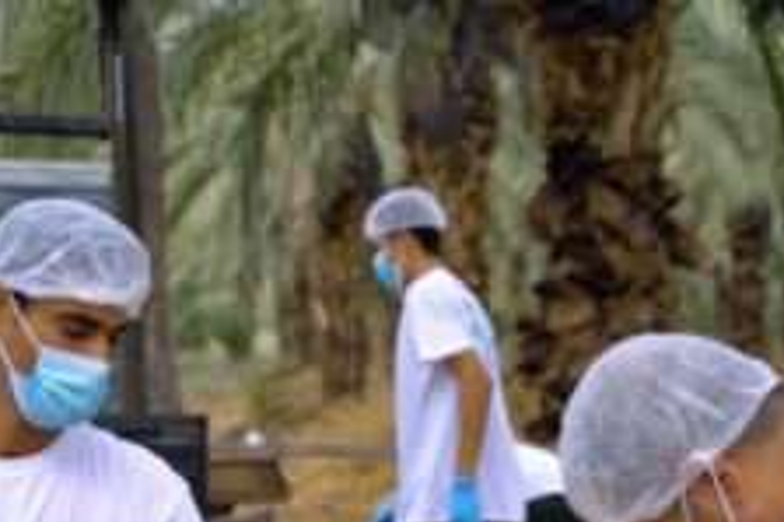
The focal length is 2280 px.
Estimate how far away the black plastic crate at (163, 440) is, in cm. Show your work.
Edges: (102, 417), (208, 510)
Real size ~ 39.6 cm
Size in pixels = sqrt((208 - 102)**2 + (510 - 417)**2) = 141 px
Distance = focal length * real size / size in pixels = 2280 * 39.6 / 141 = 640.3 cm
